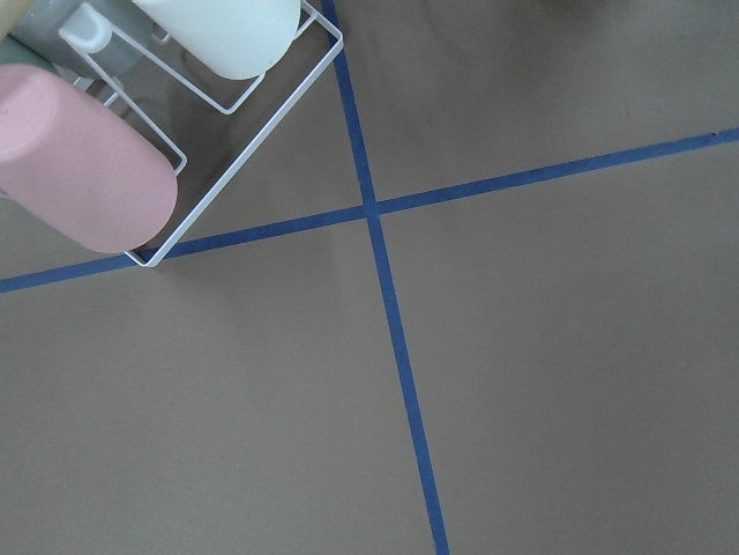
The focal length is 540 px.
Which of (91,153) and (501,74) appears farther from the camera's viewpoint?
(501,74)

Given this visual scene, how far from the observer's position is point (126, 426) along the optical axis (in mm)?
404

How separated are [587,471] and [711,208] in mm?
219

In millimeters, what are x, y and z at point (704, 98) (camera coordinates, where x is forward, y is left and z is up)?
(407, -255, 138)

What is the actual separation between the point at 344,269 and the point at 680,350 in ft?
0.851

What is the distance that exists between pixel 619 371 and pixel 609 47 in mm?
245

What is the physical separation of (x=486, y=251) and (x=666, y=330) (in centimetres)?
14.7

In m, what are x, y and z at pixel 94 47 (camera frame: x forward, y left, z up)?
(0.266, 0.137, 0.115)

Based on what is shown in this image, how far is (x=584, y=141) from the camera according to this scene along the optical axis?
407 mm

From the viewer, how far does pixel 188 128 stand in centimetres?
40.8

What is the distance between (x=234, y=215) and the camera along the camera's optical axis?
40.7 centimetres

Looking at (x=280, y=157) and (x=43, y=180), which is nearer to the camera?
(x=43, y=180)

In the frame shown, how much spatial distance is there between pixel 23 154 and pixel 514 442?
35.7 cm

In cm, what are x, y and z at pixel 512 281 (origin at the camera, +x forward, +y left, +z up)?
(40.5, -10.7, -0.1)

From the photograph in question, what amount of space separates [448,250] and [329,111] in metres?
0.139

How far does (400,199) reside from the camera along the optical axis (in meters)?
0.407

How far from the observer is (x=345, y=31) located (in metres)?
0.410

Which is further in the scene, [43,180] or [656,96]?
[656,96]

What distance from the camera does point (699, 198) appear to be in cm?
40.5

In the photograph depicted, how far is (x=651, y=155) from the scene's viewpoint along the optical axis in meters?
0.406

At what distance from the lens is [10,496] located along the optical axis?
40.3 cm
